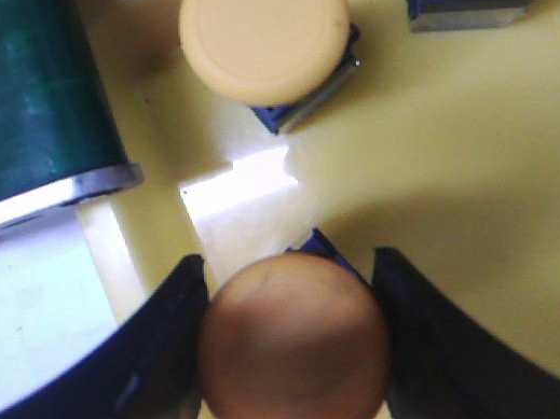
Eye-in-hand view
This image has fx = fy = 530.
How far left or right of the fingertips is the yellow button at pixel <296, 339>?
left 0.1 centimeters
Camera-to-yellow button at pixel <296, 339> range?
9.4 centimeters
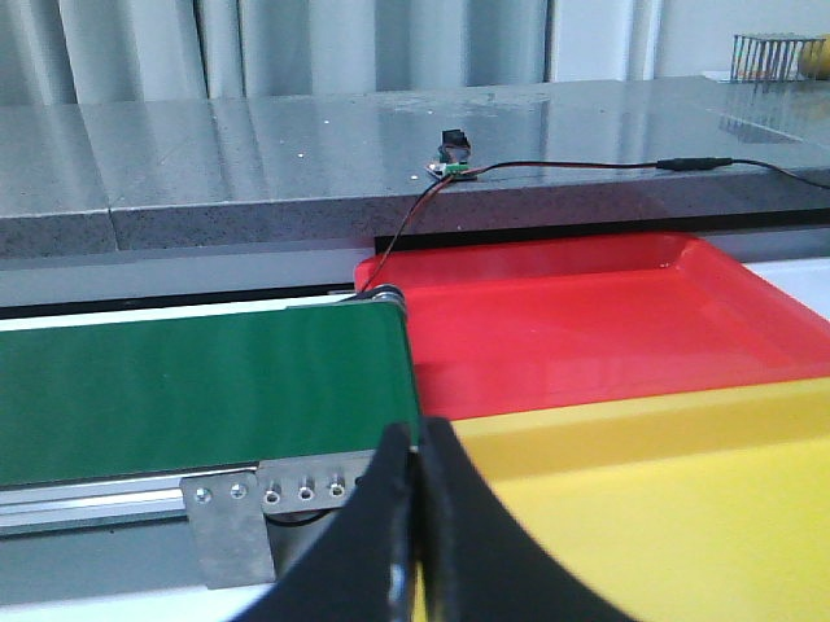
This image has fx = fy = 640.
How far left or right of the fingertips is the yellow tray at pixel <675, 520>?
right 13.3 centimeters
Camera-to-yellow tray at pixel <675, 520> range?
33.6 centimeters
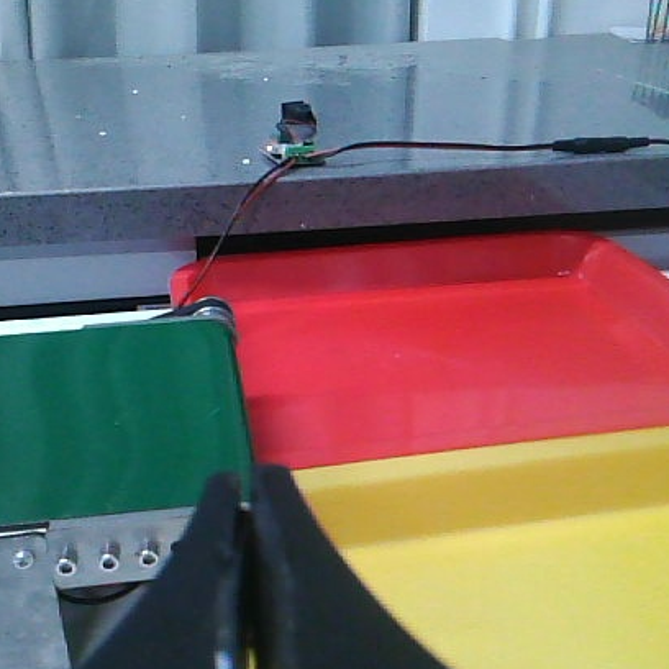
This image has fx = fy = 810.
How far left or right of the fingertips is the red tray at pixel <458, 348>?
right 13.5 centimeters
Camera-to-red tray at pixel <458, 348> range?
52.6 centimeters
